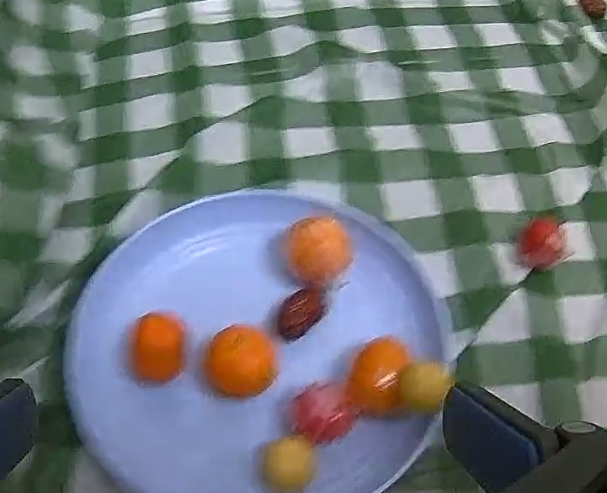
(1) So how far away from us is the spot at column 325, row 134 in this picture (centimetres)?
Solution: About 43.4 centimetres.
(2) So how far away from us is the rumpled checked cloth near column 348, row 10 in this picture (centimetres)?
Solution: About 51.6 centimetres.
(3) So how far away from us is the smooth round blue plate near column 112, row 347 in this picture (centimetres)?
Solution: About 32.2 centimetres.
(4) So how far away from us is the spot at column 199, row 34 in this picture (centimetres)?
Solution: About 49.8 centimetres.
(5) So how far away from us is the spot at column 208, row 18 in this picture (centimetres)?
Solution: About 51.1 centimetres.
(6) So how far away from us is the spot at column 578, row 328 in this picture (centimetres)?
Solution: About 34.7 centimetres.
(7) Which of the spot at column 100, row 50 and the spot at column 412, row 370 is at the greater distance from the camera?
Solution: The spot at column 100, row 50.
